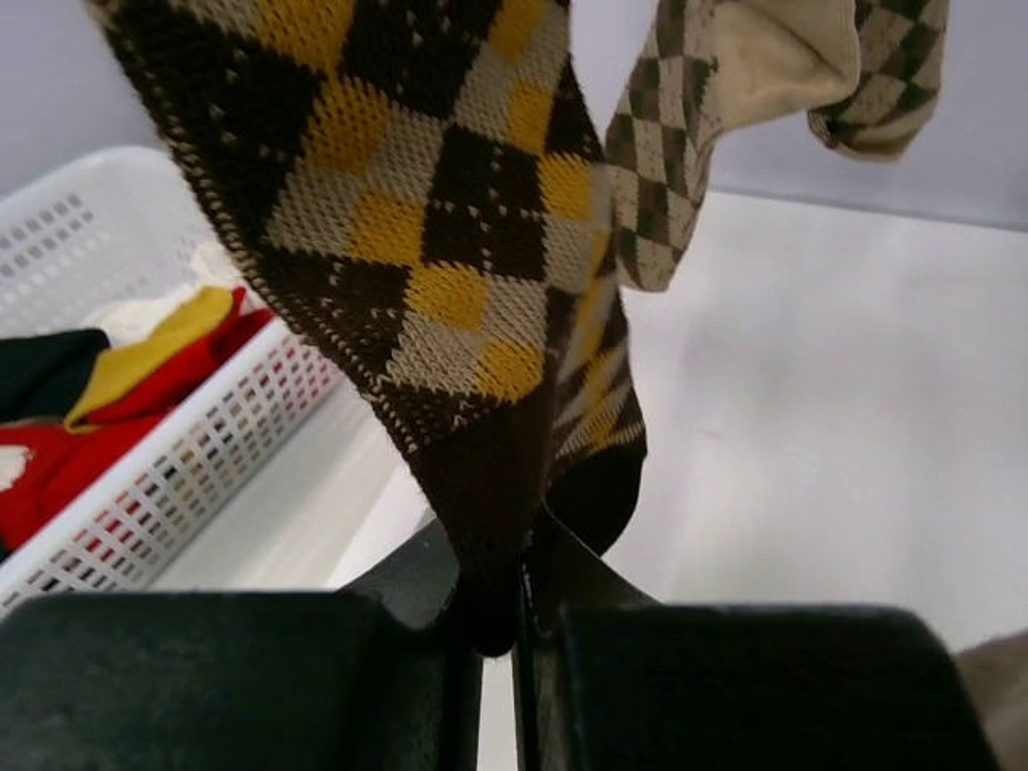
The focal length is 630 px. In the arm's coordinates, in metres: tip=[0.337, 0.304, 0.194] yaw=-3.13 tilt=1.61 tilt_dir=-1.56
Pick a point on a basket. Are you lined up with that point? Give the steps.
Basket: at (108, 228)
Spot straight below the gripper: (544, 702)
Gap right in the picture: about -0.298 m
Gap up in the picture: about 0.301 m
Picture right, in the arm's axes = (cos(yaw), sin(yaw)) = (cos(-3.13), sin(-3.13)) = (-1.000, -0.012)
Picture up, in the arm's axes = (-sin(yaw), cos(yaw)) = (0.012, -1.000)
Move = gap right * picture right + gap up * picture up = -0.298 * (-1.000, -0.012) + 0.301 * (0.012, -1.000) = (0.302, -0.297) m
Target = tip + move = (0.337, 0.304) + (0.302, -0.297) = (0.639, 0.007) m
Distance to move = sqrt(0.302^2 + (-0.297)^2) = 0.424 m
Lined up (within 0.02 m)? 0.424 >= 0.02, so no
